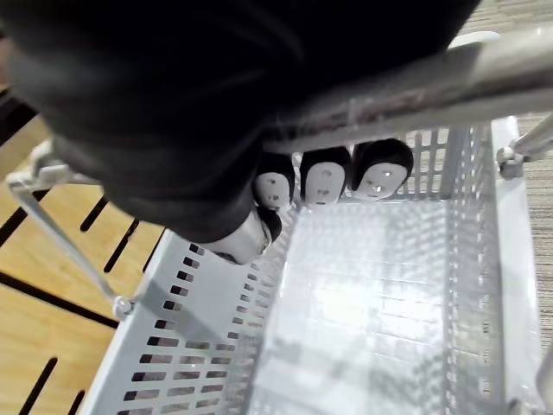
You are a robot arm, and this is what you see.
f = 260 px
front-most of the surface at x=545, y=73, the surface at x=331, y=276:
The surface at x=545, y=73
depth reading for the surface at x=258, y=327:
34 centimeters
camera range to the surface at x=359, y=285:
33 centimeters
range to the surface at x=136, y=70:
4 centimeters
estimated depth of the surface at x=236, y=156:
6 centimeters
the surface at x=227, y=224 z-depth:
8 centimeters
